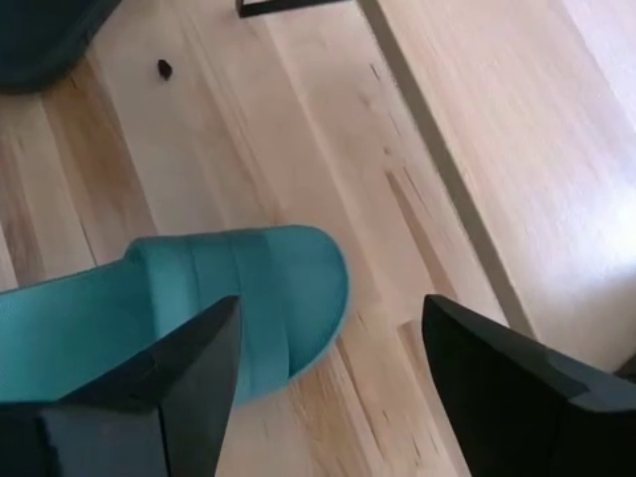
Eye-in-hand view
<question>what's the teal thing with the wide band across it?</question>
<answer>It looks like a slide-style sandal.</answer>
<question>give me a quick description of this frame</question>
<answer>A wrist camera view of black gripper fingers over a light wood surface, with a teal slide-style sandal by the left finger, a dark object in the top left corner and a small dark speck near it.</answer>
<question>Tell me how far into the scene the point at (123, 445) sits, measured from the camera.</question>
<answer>0.046 m</answer>
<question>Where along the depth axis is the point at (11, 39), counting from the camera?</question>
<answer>0.265 m</answer>
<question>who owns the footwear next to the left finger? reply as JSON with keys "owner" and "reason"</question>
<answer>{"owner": null, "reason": "can't tell who owns it from the photo"}</answer>
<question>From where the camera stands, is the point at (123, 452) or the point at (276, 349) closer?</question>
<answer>the point at (123, 452)</answer>
